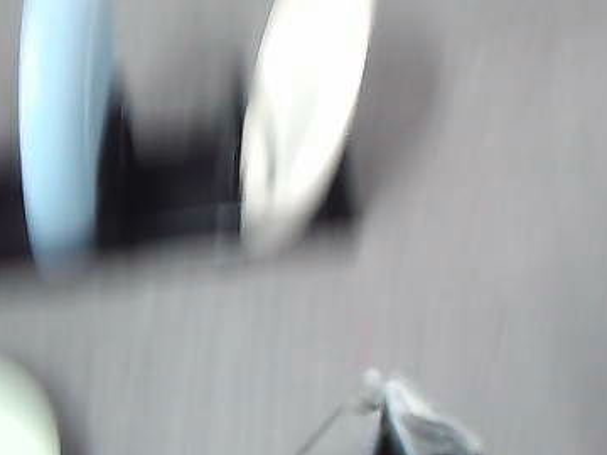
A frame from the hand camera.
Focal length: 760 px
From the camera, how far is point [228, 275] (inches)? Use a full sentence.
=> Measured from the camera, point [228, 275] is 21.8 inches away.
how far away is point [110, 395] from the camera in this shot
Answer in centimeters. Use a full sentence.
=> The estimated depth of point [110, 395] from the camera is 50.5 centimeters.
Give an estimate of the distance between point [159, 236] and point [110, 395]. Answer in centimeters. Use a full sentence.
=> A string stretched from point [159, 236] to point [110, 395] would measure 12.0 centimeters.
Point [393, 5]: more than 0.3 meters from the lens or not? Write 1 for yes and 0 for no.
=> 1
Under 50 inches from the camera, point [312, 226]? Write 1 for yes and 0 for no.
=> 1
